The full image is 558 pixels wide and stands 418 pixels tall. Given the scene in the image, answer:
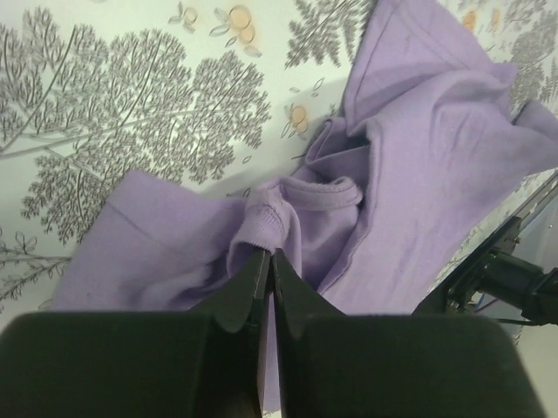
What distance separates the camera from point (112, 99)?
13.6 cm

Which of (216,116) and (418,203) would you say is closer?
(216,116)

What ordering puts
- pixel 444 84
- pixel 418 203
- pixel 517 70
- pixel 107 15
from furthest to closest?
pixel 517 70 > pixel 444 84 > pixel 418 203 > pixel 107 15

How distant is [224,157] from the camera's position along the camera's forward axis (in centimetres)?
17.5

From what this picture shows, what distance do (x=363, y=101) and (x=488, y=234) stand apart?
35.3 centimetres

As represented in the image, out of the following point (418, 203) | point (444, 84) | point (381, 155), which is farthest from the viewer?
point (444, 84)

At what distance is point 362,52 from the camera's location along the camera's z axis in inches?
8.14

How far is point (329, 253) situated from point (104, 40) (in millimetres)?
138

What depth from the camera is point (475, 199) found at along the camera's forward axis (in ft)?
1.13

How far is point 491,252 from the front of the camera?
46.3 cm

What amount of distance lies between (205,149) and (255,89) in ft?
0.13

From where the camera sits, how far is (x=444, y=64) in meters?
0.26

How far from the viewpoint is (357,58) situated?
0.681 feet

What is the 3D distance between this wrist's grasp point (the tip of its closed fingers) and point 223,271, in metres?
0.04

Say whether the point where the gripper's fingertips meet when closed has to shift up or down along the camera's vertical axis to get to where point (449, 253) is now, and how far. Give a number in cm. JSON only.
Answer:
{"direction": "down", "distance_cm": 2.5}

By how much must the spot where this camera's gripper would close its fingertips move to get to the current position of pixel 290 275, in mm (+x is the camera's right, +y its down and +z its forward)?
(7, 2, -43)

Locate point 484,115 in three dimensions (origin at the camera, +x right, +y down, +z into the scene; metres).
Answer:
(0.174, -0.080, 0.278)

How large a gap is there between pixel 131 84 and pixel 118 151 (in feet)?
0.09

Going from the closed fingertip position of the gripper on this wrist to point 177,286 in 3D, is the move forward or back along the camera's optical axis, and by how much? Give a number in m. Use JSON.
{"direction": "forward", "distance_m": 0.019}

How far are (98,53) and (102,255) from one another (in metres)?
0.08

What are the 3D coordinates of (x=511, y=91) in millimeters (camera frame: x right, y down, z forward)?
(251, -126, 354)

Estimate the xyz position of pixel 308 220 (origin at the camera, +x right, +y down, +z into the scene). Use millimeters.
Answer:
(18, 4, 173)

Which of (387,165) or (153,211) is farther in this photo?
(387,165)

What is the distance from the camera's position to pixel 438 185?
0.30 metres

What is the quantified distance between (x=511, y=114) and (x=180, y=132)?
38.3cm

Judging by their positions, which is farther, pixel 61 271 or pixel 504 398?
pixel 61 271

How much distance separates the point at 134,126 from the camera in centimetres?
14.4
